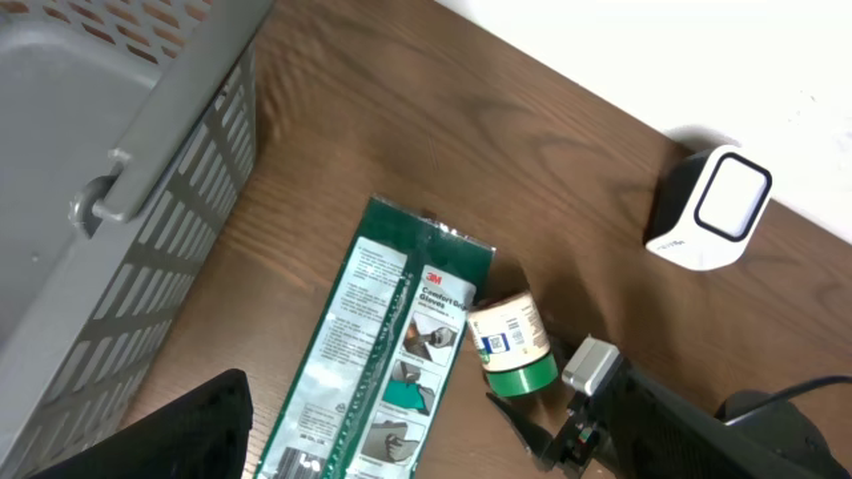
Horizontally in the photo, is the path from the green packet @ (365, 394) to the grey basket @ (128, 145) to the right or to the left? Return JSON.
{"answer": "left"}
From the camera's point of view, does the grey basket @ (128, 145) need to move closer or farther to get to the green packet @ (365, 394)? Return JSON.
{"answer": "farther"}
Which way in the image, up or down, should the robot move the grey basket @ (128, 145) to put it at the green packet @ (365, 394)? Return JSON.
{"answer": "down"}
